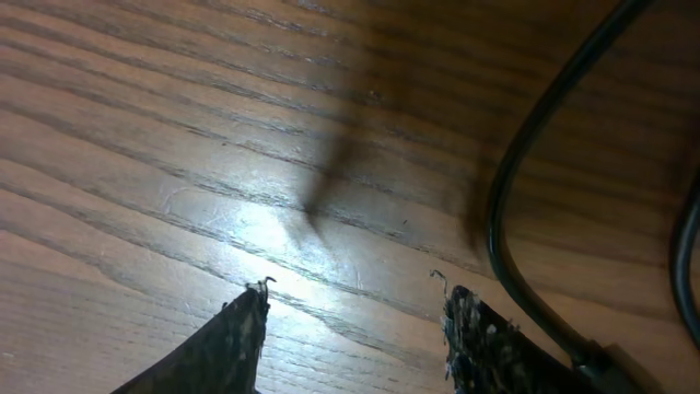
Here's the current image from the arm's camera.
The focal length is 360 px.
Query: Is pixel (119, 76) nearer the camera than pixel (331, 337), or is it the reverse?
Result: pixel (119, 76)
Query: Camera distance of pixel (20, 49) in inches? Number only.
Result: 4.1
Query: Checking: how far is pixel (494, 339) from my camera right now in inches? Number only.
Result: 2.8
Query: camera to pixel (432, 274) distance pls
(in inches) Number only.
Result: 4.7
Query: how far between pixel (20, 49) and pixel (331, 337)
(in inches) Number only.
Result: 5.4
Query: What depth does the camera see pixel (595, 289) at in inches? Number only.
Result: 4.6
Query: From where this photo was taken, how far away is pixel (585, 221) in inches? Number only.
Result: 4.3
